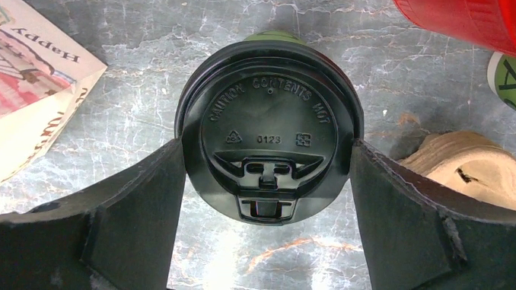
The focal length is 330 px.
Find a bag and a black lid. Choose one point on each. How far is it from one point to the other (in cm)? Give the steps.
Bag: at (25, 73), depth ≈ 19.8 cm
Black lid: at (269, 122), depth ≈ 13.9 cm
Offset in the image plane ≈ 15.1 cm
Depth offset = 19.8 − 13.9 = 5.9 cm
Straight-line distance = √(offset in the image plane² + depth offset²) = √(15.1² + 5.9²) = 16.2 cm
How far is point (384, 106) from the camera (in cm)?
28.6
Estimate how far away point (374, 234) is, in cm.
11.2
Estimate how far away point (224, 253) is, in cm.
34.5
